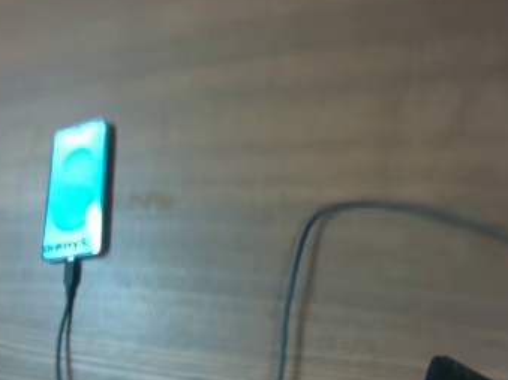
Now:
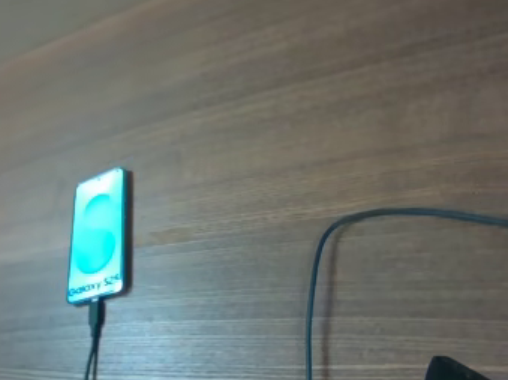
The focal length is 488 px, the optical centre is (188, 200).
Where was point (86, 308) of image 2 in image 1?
[61, 267]
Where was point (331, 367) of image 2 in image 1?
[304, 353]
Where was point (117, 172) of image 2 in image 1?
[100, 126]
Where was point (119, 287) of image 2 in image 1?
[97, 249]
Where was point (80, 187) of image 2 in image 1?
[58, 137]
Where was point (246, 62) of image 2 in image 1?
[245, 21]
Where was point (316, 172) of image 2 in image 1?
[309, 153]
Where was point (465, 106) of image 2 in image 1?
[466, 104]
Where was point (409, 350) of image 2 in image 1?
[381, 344]
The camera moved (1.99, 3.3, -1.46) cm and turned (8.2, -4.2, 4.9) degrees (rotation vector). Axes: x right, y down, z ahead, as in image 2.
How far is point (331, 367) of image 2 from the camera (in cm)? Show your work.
In image 1: (304, 353)
Lens distortion: small
Without the rotation = (304, 353) rotated by (-8.2, 4.2, -4.9) degrees = (367, 425)
Disparity in y = 425 - 367 = 58 px
Pixels from centre = 425 - 200 = 225 px
Depth = (focal length × move down - pixels from centre × move ahead) / disparity = (488 × 3.3 - 225 × (-1.46)) / 58 = (1610.4 - (-328.5)) / 58 = 1938.9 / 58 = 33.4 cm
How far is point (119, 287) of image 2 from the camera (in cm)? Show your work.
In image 1: (97, 249)
Lens distortion: small
Without the rotation = (97, 249) rotated by (-8.2, 4.2, -4.9) degrees = (139, 326)
Disparity in y = 326 - 287 = 39 px
Pixels from centre = 326 - 200 = 126 px
Depth = (focal length × move down - pixels from centre × move ahead) / disparity = (488 × 3.3 - 126 × (-1.46)) / 39 = (1610.4 - (-183.96)) / 39 = 1794.36 / 39 = 46.0 cm
